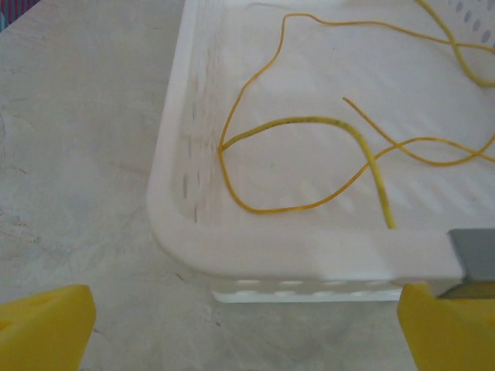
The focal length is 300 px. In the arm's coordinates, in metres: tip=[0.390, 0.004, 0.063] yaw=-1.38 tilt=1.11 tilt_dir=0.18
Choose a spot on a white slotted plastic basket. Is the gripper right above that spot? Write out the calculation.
White slotted plastic basket: at (315, 69)
Where the gripper would land: (242, 334)
Offset right in the image ≈ 0.055 m
Offset up in the image ≈ 0.182 m
Image right, in the arm's axes = (cos(yaw), sin(yaw)) = (cos(-1.38), sin(-1.38)) = (0.190, -0.982)
Image up, in the arm's axes = (-sin(yaw), cos(yaw)) = (0.982, 0.190)
Move = offset right × image right + offset up × image up = 0.055 × (0.190, -0.982) + 0.182 × (0.982, 0.190) = (0.189, -0.019) m
Target = tip + move = (0.390, 0.004) + (0.189, -0.019) = (0.579, -0.015) m
Length of the move = √(0.189² + (-0.019)²) = 0.190 m
Lined up (within 0.02 m)? 0.190 ≥ 0.02, so no
